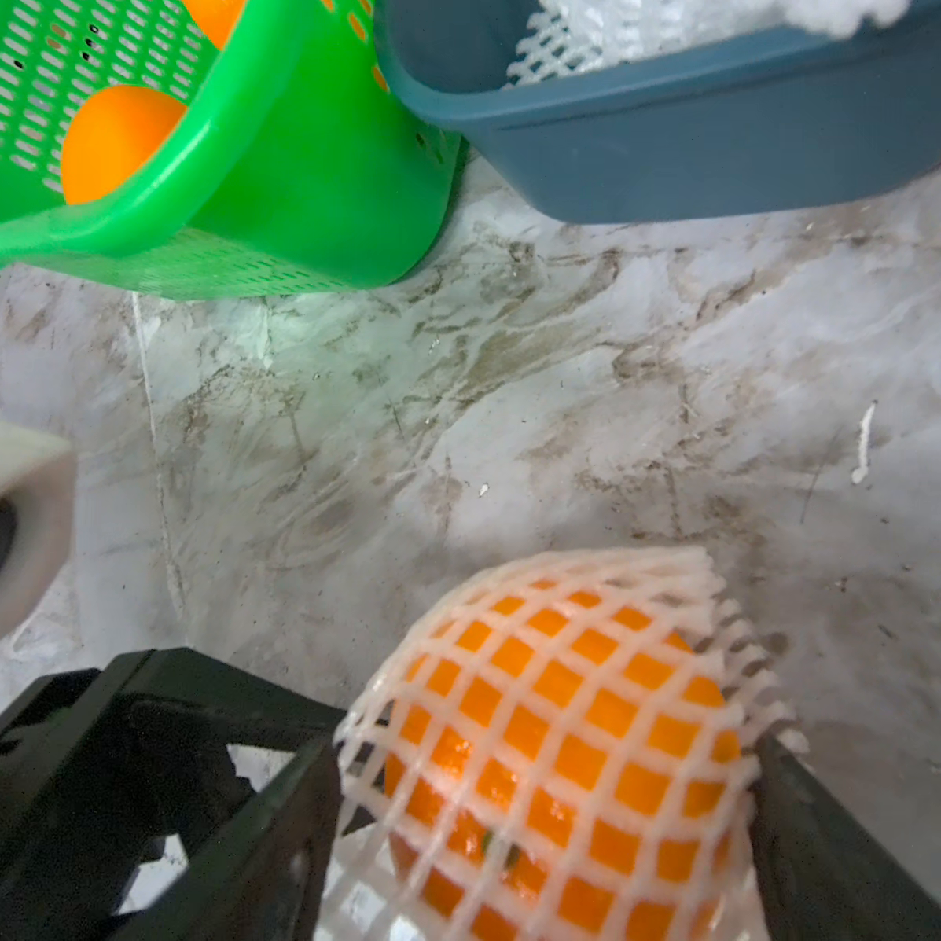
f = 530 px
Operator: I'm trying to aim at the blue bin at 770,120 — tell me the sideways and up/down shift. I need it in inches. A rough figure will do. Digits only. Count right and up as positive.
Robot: [+2, +4]
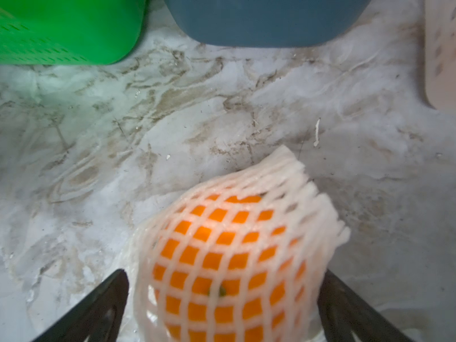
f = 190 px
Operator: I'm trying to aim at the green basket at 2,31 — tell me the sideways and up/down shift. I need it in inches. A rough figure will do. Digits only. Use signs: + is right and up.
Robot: [-5, +4]
